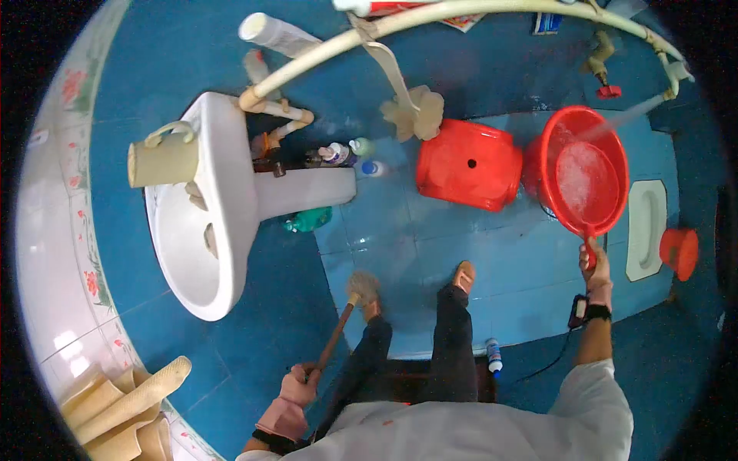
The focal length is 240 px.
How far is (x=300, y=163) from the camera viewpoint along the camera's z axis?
31.20 inches

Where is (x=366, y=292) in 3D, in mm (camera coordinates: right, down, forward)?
(-23, 144, 635)

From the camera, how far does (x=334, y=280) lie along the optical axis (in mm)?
1153

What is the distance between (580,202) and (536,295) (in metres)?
0.529

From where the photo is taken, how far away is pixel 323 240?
108.4cm

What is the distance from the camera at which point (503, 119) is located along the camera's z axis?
2.395 feet

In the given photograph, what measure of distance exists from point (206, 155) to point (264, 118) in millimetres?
291

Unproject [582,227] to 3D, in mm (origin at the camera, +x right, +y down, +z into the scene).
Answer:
(500, -30, 399)

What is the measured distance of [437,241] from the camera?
967 millimetres

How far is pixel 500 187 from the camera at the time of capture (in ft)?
2.082

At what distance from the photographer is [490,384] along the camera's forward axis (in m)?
0.739

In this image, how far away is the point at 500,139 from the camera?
0.617 meters

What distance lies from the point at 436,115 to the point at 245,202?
1.447ft

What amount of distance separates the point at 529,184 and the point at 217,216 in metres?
0.993

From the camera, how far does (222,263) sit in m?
0.292

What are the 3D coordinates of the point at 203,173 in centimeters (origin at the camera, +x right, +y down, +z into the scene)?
(-24.5, -9.6, 26.1)
